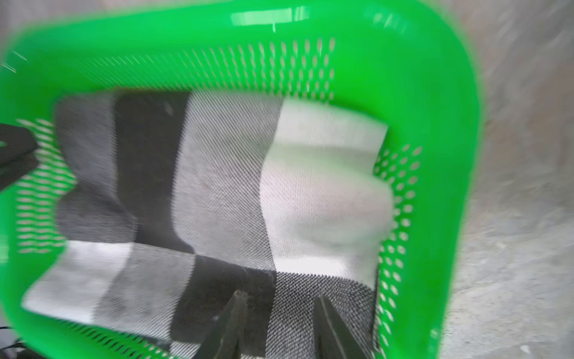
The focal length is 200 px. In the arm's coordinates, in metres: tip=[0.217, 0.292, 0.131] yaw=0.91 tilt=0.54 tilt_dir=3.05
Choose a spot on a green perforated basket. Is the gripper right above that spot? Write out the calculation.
Green perforated basket: pixel (377, 57)
Where the gripper would land: (307, 254)
Offset right in the image ≈ 0.045 m
Offset up in the image ≈ 0.118 m
Image right, in the arm's axes = (cos(yaw), sin(yaw)) = (cos(0.91), sin(0.91)) = (0.614, 0.790)
Image up, in the arm's axes = (-sin(yaw), cos(yaw)) = (-0.790, 0.614)
Move = offset right × image right + offset up × image up = 0.045 × (0.614, 0.790) + 0.118 × (-0.790, 0.614) = (-0.066, 0.108) m
Target = tip + move = (0.217, 0.292) + (-0.066, 0.108) = (0.151, 0.400) m
Length of the move = √((-0.066)² + 0.108²) = 0.127 m
Lined up (within 0.02 m)? 0.127 ≥ 0.02, so no
